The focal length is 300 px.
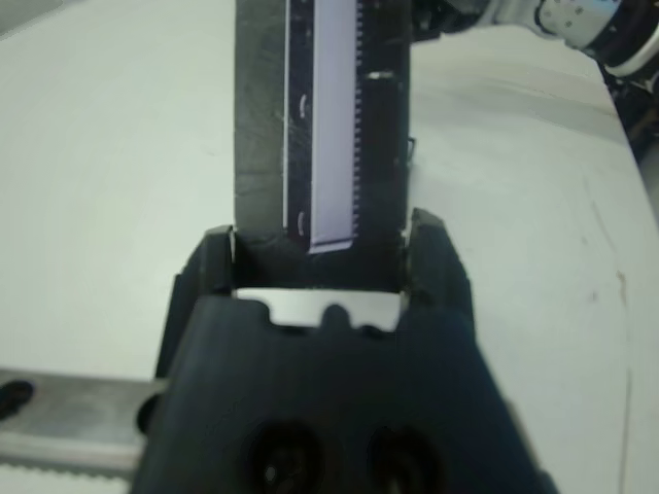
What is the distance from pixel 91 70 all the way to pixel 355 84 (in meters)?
0.465

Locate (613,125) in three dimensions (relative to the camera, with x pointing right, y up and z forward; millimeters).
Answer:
(318, 130, 310)

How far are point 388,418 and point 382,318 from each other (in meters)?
0.169

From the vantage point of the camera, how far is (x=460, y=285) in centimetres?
8.1

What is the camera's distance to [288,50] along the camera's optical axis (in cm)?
10.1

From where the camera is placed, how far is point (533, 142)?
11.70 inches

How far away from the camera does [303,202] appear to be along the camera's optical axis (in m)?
0.103

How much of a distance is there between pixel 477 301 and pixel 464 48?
0.371 m

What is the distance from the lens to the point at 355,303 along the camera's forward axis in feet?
0.702

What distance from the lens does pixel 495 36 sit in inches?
16.59

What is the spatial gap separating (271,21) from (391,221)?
0.079 metres

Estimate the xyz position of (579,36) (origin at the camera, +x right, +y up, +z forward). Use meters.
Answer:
(0.225, 0.178, 0.245)

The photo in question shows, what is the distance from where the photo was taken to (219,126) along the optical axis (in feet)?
1.088

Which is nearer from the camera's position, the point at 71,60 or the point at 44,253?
the point at 44,253

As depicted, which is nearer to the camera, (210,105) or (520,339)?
(520,339)

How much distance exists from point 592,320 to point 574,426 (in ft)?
0.238

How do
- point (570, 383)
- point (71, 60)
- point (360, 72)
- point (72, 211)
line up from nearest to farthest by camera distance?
point (360, 72), point (570, 383), point (72, 211), point (71, 60)

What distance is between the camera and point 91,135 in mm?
326

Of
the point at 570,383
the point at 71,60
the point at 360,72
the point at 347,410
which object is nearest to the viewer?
the point at 347,410

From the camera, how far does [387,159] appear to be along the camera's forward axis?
10.1 cm

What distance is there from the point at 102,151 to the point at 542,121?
0.457 metres

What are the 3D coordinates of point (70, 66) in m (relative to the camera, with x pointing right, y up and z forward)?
(-0.327, 0.247, 0.404)
